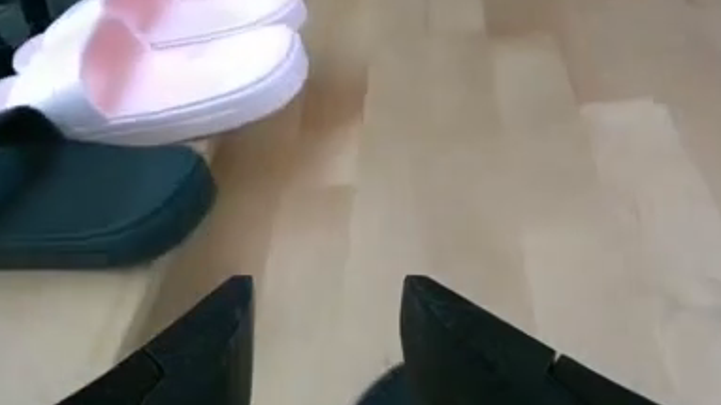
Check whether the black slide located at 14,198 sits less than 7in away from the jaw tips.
No
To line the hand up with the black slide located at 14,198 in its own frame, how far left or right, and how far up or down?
Left by 6.5in; down by 2.6in
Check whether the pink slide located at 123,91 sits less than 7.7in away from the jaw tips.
No
